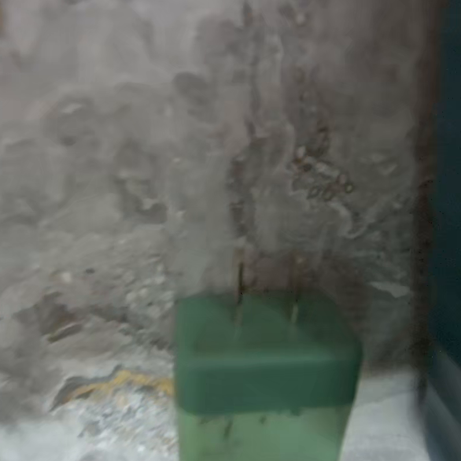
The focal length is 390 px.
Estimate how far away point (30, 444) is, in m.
0.114
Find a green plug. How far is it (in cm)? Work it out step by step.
Pixel: (261, 396)
Edges: (174, 397), (356, 397)
Size in pixels = 356 - 174 = 182 px
Actual size ≈ 4.0 cm
Depth = focal length · actual size / size in pixels = 390 · 4.0 / 182 = 8.6 cm
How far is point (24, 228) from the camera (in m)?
0.088
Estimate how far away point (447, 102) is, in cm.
8.3
